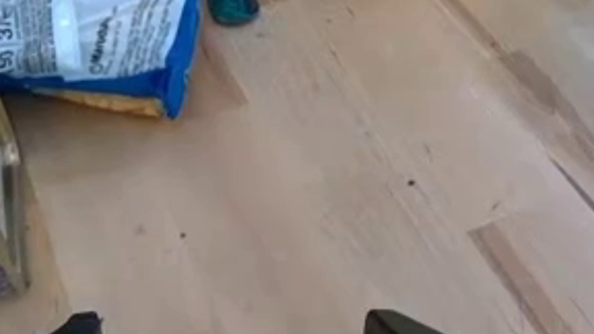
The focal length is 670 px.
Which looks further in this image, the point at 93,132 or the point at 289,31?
the point at 289,31

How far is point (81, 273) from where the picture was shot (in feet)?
0.695

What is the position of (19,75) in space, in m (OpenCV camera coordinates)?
(-0.095, -0.032, 0.222)

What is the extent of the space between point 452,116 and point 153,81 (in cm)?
11.2

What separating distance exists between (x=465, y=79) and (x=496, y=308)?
97 mm

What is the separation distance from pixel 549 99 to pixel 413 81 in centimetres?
5.0

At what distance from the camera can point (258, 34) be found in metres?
0.284

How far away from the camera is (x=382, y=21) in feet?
0.962

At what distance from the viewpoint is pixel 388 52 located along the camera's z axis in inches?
11.13

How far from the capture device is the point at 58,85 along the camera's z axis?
0.230 m

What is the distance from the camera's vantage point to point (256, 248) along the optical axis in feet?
0.733

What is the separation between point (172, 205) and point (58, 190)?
0.136 feet

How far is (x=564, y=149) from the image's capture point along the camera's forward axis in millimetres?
260

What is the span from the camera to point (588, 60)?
28.7 cm

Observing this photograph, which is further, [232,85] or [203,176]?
[232,85]

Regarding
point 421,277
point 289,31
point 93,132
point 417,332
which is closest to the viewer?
point 417,332

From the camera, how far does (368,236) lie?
0.757 feet

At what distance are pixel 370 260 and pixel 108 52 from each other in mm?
115

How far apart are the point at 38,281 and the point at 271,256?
7.7 cm

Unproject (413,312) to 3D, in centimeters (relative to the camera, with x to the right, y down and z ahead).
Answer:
(3.6, 4.6, 21.5)

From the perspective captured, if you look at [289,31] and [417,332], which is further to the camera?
[289,31]

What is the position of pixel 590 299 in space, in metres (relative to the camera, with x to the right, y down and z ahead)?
(0.090, 0.042, 0.224)

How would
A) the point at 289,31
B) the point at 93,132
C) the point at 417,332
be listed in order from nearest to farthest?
the point at 417,332
the point at 93,132
the point at 289,31
